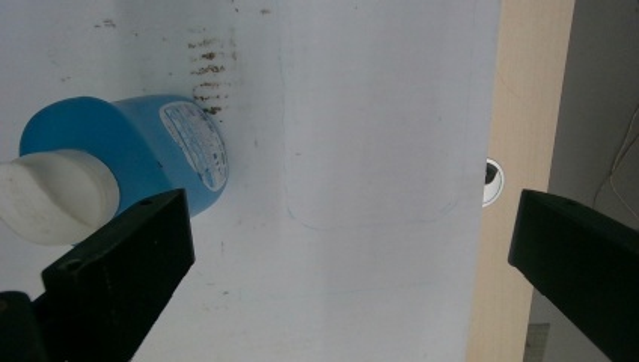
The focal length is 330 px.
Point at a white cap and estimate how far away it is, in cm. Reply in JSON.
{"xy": [59, 184], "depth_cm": 10.3}
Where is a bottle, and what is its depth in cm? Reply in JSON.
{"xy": [109, 154], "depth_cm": 12.8}
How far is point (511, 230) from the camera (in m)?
0.374
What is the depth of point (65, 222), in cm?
10.6
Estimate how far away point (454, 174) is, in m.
0.328
